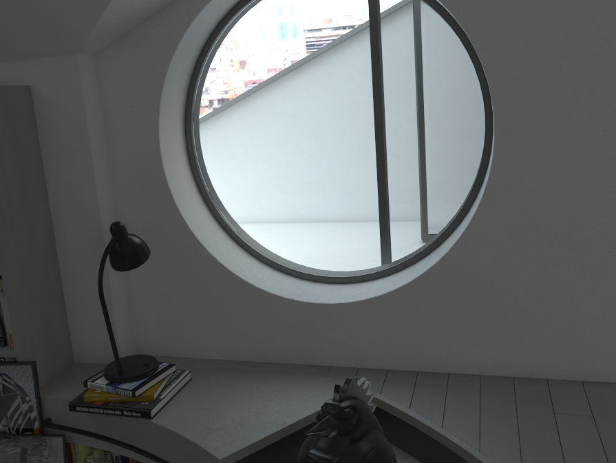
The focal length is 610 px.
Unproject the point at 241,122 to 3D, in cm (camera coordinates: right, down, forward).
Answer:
(-250, -413, 2298)

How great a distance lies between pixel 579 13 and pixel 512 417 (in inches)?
58.7

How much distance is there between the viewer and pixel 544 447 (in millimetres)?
2082

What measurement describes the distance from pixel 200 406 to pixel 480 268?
4.21 feet

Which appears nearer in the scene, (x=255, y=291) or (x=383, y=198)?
(x=255, y=291)

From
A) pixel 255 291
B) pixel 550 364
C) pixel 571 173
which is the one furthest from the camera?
pixel 255 291

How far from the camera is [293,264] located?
2043 centimetres

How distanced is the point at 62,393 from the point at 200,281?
785mm

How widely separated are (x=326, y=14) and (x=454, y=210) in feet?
68.3

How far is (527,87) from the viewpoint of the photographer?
2320 millimetres

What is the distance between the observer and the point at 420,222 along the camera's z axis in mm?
39314

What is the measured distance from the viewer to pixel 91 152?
2.75 metres

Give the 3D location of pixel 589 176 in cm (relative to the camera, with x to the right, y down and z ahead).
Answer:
(106, -21, 233)

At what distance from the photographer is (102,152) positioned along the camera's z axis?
283 cm

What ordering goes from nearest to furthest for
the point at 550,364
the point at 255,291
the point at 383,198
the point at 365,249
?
the point at 550,364, the point at 255,291, the point at 383,198, the point at 365,249

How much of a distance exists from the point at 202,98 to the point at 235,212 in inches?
491

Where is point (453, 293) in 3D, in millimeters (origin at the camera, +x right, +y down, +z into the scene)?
(611, 258, 2576)

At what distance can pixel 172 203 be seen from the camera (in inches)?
112

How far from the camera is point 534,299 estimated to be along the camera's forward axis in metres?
2.49

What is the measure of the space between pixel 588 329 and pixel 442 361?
1.96 ft

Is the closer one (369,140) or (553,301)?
(553,301)

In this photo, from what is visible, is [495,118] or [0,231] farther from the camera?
[0,231]

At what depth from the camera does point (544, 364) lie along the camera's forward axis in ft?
8.34
